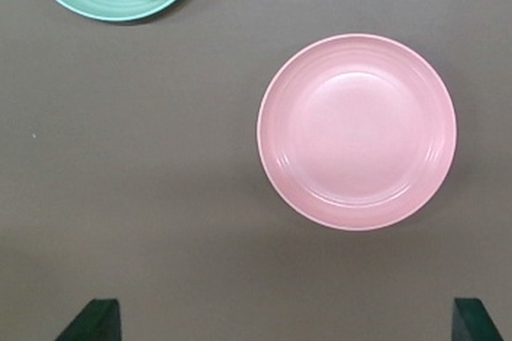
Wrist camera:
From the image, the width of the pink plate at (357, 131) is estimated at 19.8 cm.
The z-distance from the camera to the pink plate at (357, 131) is 58.4 cm.
